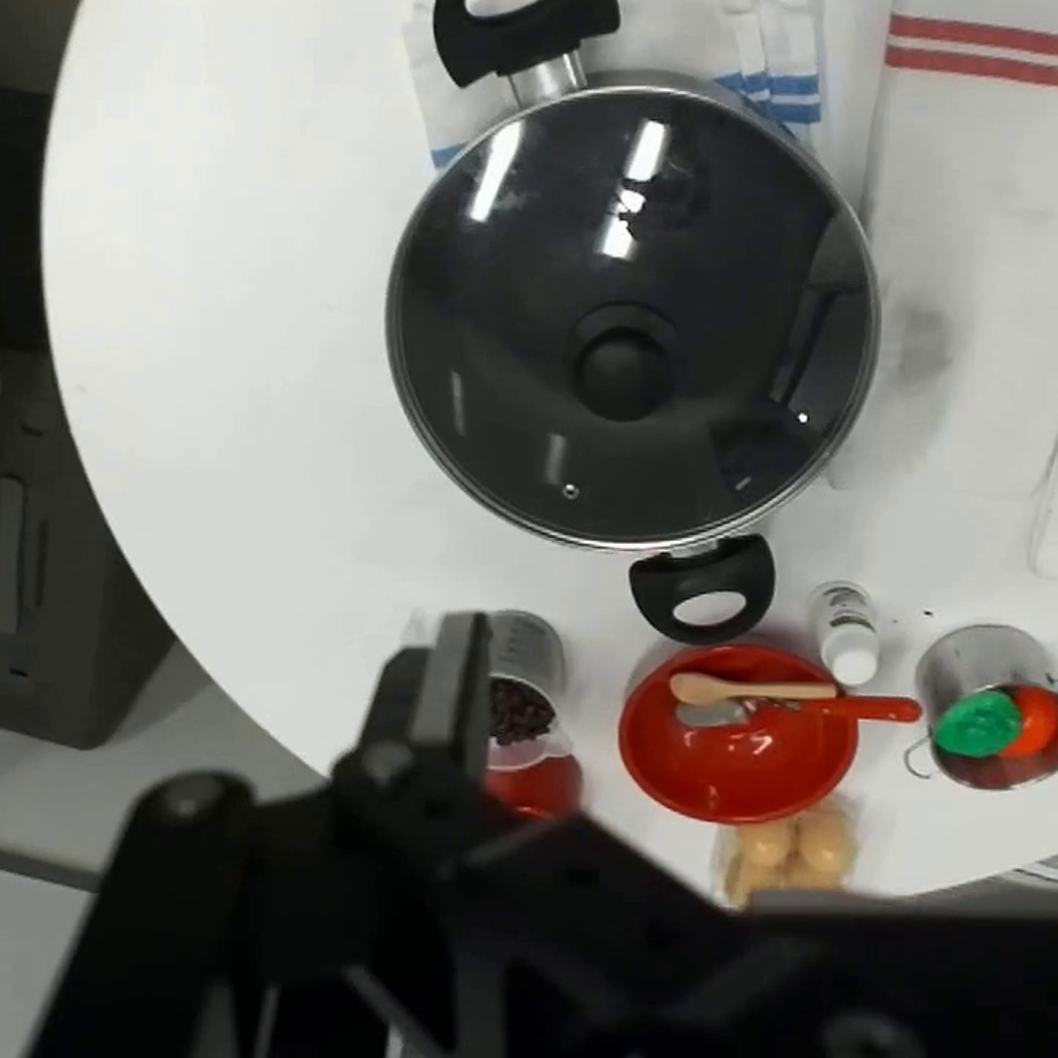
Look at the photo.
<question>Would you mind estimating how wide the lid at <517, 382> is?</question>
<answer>Approx. 244 millimetres</answer>
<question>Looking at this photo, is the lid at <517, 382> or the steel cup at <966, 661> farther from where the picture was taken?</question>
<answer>The steel cup</answer>
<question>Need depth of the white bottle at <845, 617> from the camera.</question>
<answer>Approx. 717 millimetres</answer>
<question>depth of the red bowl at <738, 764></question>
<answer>Approx. 805 millimetres</answer>
